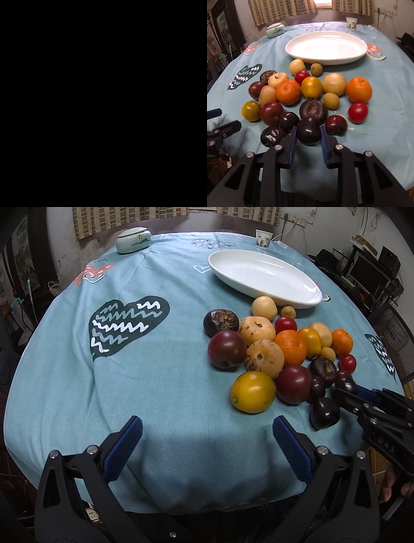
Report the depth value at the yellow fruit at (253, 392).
around 12.6 cm

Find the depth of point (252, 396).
around 12.5 cm

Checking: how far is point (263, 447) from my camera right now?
around 12.3 cm

